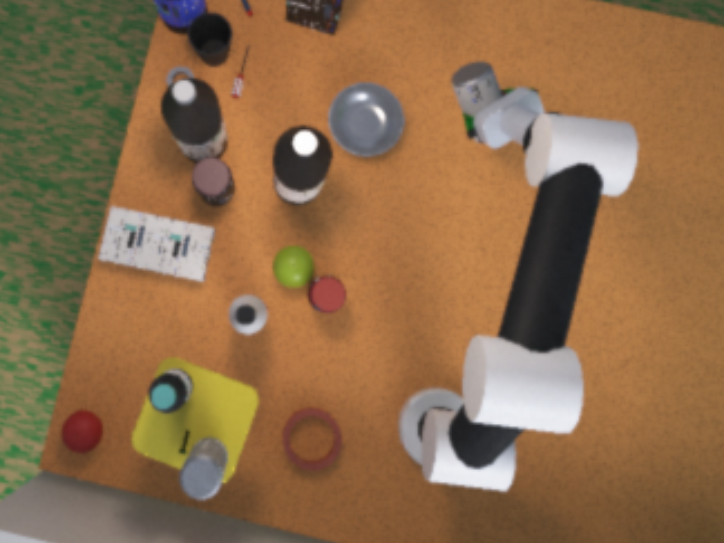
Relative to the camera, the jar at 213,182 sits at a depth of 1.15 m.
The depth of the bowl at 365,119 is 1.32 m.
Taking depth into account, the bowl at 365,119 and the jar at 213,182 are 0.32 m apart.
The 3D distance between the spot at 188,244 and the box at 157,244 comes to 0.05 m.
